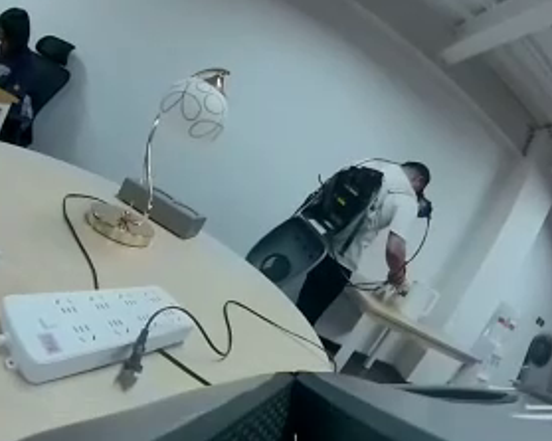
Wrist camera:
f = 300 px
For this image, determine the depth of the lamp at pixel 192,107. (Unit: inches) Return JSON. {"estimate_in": 19.8}
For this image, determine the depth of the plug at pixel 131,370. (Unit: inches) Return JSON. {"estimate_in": 10.9}
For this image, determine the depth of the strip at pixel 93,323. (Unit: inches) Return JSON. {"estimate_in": 10.7}
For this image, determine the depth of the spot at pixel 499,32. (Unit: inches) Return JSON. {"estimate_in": 58.2}
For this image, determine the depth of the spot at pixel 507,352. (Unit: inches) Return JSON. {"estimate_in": 104.4}
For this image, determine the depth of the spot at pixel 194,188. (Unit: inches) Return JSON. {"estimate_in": 78.7}
